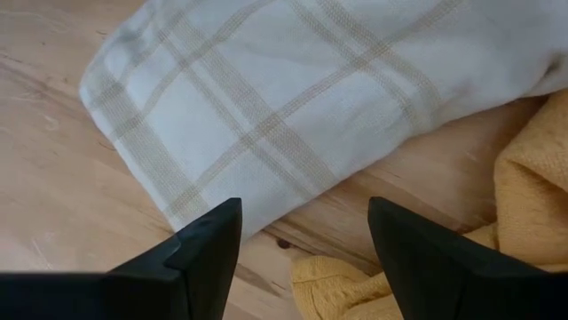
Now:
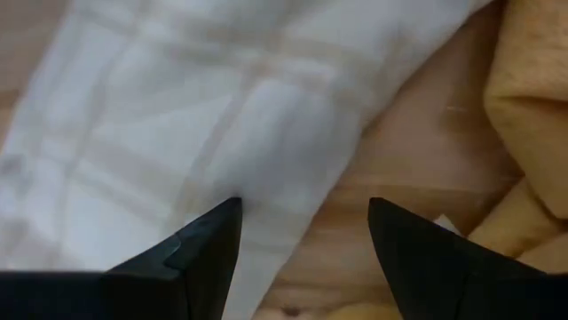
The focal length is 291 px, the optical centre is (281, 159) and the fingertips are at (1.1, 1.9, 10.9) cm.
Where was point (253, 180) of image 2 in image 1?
[315, 138]
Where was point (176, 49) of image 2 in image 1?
[311, 19]
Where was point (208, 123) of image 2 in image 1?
[306, 81]
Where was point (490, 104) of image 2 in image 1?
[499, 162]
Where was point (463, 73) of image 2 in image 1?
[490, 135]
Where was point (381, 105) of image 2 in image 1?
[428, 128]
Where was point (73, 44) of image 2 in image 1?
out of view
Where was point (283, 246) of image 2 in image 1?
[306, 192]
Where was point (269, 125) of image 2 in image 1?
[350, 105]
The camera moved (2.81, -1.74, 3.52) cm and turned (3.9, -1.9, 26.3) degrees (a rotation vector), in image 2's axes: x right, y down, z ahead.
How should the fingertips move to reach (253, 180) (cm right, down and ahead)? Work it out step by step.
Same point in image 1: (315, 138)
Lens distortion: small
Without the rotation = (315, 138) rotated by (-3.9, 1.9, -26.3) degrees = (316, 142)
Shift in x = 316 - 253 = 63 px
Pixels from centre = 316 - 281 = 35 px
Depth = (focal length · move right - pixels from centre · move ahead) / shift = (291 · 2.81 - 35 · 3.52) / 63 = (817.71 - 123.2) / 63 = 694.51 / 63 = 11.0 cm
Right of the camera = (x - centre x) · depth / focal length = (253 - 281) · 11.0 / 291 = -1.1 cm
Down from the camera = (y - centre y) · depth / focal length = (180 - 159) · 11.0 / 291 = 0.8 cm
From the fingertips = (right, down, depth) - fingertips = (-1.1, 0.8, 11.0) - (1.1, 1.9, 10.9) = (-2.2, -1.1, 0.1) cm
Between the fingers? maybe
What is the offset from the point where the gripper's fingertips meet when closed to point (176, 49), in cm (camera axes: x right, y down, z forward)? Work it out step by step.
Same point in image 1: (311, 19)
Lens distortion: small
Without the rotation = (311, 19) rotated by (-3.9, 1.9, -26.3) degrees = (260, 41)
Shift in x = 260 - 176 = 84 px
Pixels from centre = 260 - 281 = -21 px
Depth = (focal length · move right - pixels from centre · move ahead) / shift = (291 · 2.81 - (-21) · 3.52) / 84 = (817.71 - (-73.92)) / 84 = 891.63 / 84 = 10.6 cm
Right of the camera = (x - centre x) · depth / focal length = (176 - 281) · 10.6 / 291 = -3.8 cm
Down from the camera = (y - centre y) · depth / focal length = (49 - 159) · 10.6 / 291 = -4.0 cm
From the fingertips = (right, down, depth) - fingertips = (-3.8, -4.0, 10.6) - (1.1, 1.9, 10.9) = (-4.9, -5.9, -0.3) cm
Between the fingers? no
